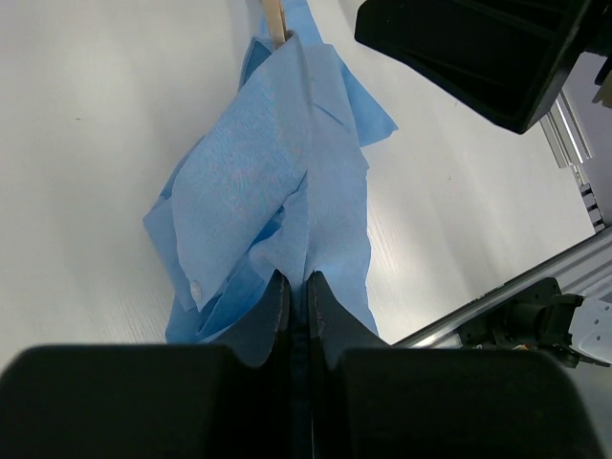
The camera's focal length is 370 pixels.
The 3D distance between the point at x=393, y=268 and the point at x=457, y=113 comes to 273 mm.
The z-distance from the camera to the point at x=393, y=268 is 539 mm.
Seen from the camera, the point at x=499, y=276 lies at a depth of 586 mm.
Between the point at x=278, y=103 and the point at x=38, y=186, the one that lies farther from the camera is the point at x=38, y=186.
